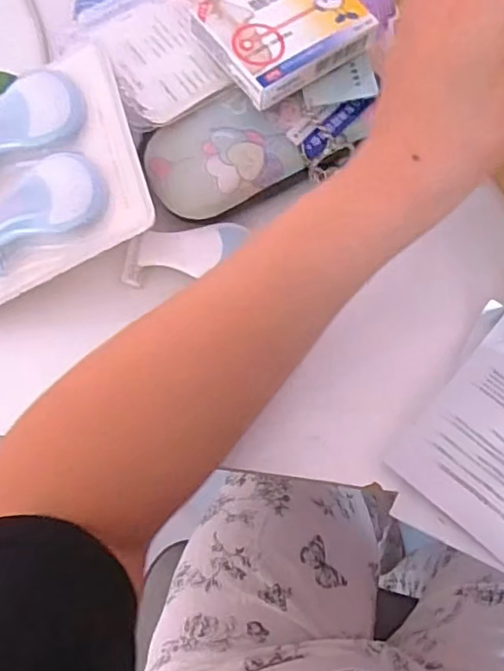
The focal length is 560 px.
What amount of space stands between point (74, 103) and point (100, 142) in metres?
0.024

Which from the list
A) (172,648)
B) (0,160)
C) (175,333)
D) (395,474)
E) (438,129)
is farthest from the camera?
(172,648)

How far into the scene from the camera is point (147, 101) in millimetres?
318

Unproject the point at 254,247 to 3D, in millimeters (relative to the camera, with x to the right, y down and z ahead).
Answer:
(2, -38, 249)

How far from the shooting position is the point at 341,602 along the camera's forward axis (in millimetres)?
484

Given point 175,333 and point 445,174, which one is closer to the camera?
point 445,174

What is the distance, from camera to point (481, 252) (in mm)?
309

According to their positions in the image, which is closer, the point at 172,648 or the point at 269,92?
the point at 269,92

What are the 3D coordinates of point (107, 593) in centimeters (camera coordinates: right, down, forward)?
(-5.8, 10.5, 22.6)

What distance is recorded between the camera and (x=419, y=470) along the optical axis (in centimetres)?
27.5

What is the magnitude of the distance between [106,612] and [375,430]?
149 millimetres

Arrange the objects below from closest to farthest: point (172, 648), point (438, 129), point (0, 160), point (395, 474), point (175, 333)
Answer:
point (438, 129), point (175, 333), point (395, 474), point (0, 160), point (172, 648)

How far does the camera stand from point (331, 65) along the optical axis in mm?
307

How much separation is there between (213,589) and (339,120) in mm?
377

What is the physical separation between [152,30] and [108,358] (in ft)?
0.646

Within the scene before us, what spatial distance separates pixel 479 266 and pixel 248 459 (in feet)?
0.540

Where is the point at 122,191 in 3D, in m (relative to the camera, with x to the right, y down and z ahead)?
(-0.062, -0.069, 0.290)

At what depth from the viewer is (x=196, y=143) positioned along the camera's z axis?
12.49 inches

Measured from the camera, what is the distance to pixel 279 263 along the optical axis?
250 millimetres

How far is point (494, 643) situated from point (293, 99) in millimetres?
461

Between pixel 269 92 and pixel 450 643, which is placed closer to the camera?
pixel 269 92

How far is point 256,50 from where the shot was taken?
29.6 centimetres

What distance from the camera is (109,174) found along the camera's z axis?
292 mm
